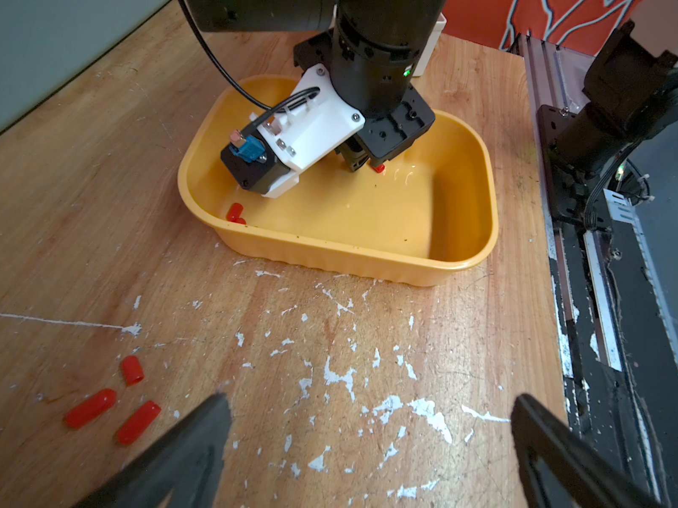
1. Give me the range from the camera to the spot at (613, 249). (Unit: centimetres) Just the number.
29.2
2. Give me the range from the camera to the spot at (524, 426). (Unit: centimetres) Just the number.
8.2
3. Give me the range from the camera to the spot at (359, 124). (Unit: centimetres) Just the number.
20.6
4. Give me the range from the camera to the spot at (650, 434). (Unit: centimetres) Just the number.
21.4
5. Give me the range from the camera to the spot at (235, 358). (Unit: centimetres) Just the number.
22.2
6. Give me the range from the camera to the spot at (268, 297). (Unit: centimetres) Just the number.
24.4
